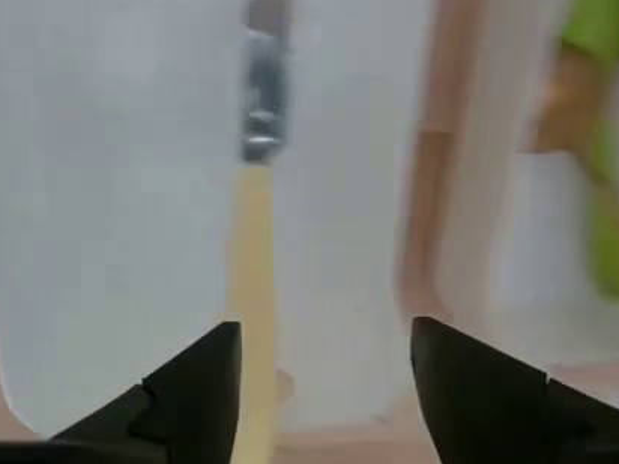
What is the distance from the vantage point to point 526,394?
0.070 metres

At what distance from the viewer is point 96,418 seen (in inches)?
2.45

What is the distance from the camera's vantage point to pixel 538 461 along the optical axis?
0.062 m

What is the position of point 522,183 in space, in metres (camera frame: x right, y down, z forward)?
(0.096, -0.022, 0.227)

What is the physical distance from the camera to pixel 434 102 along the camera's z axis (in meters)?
0.220

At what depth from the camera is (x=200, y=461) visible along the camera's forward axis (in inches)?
2.79

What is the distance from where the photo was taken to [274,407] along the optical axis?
0.276 meters

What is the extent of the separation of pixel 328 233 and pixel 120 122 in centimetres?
10.5

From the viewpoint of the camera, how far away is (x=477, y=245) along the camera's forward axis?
0.802ft

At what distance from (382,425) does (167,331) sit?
0.149 metres

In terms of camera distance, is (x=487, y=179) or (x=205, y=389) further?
(x=487, y=179)

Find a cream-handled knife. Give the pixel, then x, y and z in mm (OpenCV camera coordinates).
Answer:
[254,233], at (-26, 1, 227)

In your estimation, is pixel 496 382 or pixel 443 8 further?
pixel 443 8

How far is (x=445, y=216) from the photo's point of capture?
0.811ft

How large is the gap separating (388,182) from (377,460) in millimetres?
190

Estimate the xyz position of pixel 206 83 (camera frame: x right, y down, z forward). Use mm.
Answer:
(-42, -60, 195)

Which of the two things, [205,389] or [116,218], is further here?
[116,218]

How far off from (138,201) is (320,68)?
9.6 centimetres
